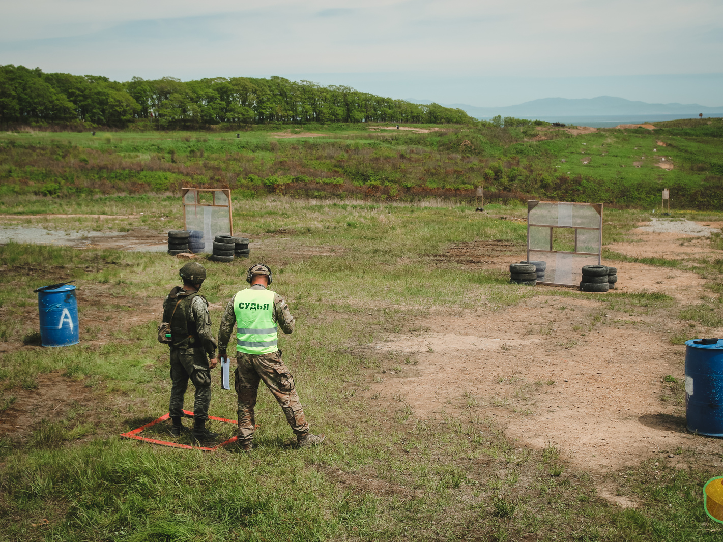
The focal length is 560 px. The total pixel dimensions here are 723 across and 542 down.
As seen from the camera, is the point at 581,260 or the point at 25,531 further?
the point at 581,260

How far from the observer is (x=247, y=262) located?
19.9 meters

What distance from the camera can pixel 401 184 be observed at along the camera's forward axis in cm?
5265

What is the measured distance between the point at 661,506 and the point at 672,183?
55380 mm

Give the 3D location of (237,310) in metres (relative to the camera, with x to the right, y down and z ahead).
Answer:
(-1.45, 0.46, 6.56)

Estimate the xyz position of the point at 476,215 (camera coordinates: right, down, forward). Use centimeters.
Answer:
(752, -361, 3680)

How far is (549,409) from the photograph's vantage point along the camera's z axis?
27.1ft

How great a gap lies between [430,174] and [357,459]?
51093mm

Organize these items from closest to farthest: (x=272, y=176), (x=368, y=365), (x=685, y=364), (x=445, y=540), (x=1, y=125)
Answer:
(x=445, y=540) < (x=685, y=364) < (x=368, y=365) < (x=272, y=176) < (x=1, y=125)

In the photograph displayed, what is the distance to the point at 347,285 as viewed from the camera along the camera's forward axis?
16938 millimetres

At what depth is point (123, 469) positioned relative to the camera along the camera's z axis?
597 cm

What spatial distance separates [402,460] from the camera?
655cm

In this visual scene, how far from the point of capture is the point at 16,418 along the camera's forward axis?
7.72m

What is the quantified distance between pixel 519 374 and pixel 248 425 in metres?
5.15

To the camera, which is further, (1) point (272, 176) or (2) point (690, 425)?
(1) point (272, 176)

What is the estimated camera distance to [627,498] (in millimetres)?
5692

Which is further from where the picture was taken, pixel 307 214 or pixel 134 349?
pixel 307 214

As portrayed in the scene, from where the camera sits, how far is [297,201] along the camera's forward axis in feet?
138

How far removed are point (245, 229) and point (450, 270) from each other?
12884mm

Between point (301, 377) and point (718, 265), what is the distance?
1778 centimetres

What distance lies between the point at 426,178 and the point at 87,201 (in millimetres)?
29795

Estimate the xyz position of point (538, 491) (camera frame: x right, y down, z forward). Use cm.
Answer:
(185, 231, 587)

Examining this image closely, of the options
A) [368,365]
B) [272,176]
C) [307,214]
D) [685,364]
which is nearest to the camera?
[685,364]
